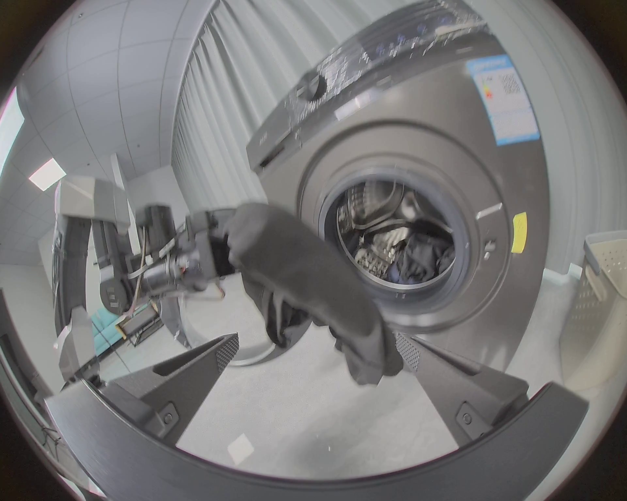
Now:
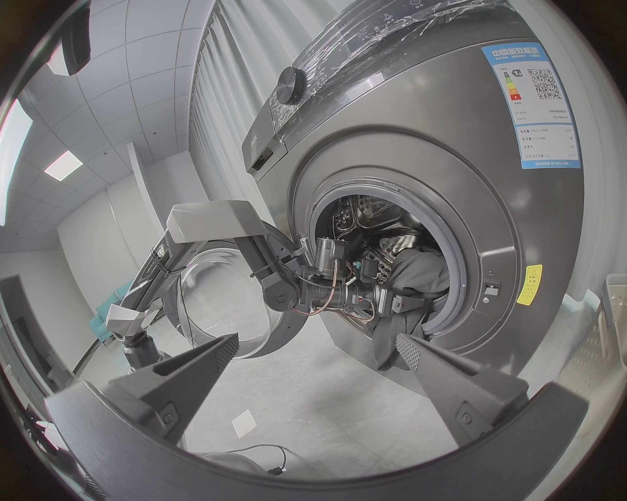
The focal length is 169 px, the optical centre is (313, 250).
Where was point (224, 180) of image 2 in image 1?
[209, 194]
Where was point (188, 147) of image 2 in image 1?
[171, 161]
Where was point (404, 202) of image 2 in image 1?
[412, 180]
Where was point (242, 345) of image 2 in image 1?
[247, 349]
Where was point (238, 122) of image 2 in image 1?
[227, 134]
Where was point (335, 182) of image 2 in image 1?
[348, 170]
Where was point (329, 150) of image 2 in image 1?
[344, 142]
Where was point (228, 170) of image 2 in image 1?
[213, 183]
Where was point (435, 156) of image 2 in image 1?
[435, 141]
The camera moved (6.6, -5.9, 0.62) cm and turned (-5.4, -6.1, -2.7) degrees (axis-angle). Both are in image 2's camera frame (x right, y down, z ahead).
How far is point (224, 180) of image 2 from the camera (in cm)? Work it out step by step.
Match in image 1: (209, 194)
Lens distortion: too large to triangulate
Estimated depth ~ 213.0 cm
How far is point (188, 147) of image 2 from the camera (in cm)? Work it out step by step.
Match in image 1: (171, 161)
Lens distortion: too large to triangulate
Estimated depth ~ 305.0 cm
